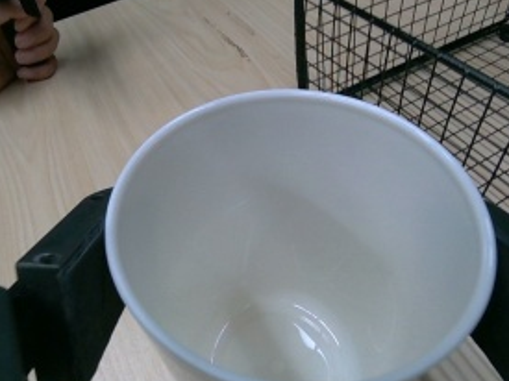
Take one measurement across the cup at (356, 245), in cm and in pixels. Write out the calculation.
Real size: about 6.3 cm
Edges: (106, 245), (495, 245)
Size in the image = 495 - 106 = 389 px
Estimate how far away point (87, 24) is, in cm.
43.6
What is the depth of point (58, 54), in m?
0.399
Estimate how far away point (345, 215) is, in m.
0.100
